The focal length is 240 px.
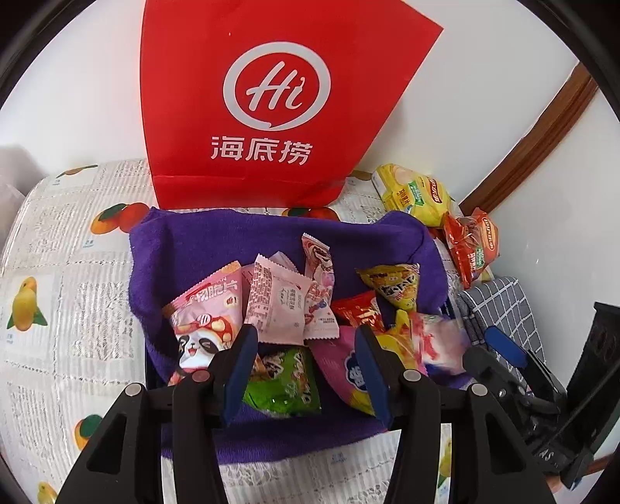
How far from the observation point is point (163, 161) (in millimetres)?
184

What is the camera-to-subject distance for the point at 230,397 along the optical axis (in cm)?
7.2

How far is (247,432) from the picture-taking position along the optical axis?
14.9cm

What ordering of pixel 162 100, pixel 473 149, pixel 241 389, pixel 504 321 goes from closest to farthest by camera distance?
1. pixel 241 389
2. pixel 162 100
3. pixel 504 321
4. pixel 473 149

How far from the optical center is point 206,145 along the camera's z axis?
0.181 metres

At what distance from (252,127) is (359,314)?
19.9 cm

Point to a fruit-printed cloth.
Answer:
(69, 310)

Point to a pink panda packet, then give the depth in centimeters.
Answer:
(205, 326), 15.1 centimeters

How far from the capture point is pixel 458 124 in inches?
12.39

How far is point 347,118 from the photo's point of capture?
0.607ft

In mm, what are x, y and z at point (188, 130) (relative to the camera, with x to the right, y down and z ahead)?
(-100, -119, 161)

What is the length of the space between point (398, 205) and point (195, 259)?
0.290m

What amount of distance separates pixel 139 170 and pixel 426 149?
0.490m

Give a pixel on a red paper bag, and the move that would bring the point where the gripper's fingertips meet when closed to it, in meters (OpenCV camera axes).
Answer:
[271,101], offset (-0.027, -0.170, 0.025)

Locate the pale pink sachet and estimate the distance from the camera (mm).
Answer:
(279, 306), 180 mm

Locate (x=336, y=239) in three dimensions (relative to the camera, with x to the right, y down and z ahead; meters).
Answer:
(0.035, -0.033, 0.265)

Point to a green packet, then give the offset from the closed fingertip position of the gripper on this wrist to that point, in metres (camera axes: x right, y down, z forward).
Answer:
(283,384), offset (-0.015, 0.041, 0.013)

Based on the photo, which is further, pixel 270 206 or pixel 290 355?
pixel 270 206

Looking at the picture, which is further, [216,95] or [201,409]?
[216,95]

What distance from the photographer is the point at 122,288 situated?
181 millimetres

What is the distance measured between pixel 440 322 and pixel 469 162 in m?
0.421

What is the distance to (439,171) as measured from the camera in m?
0.436

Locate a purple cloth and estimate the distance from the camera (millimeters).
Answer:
(217, 248), 219 millimeters
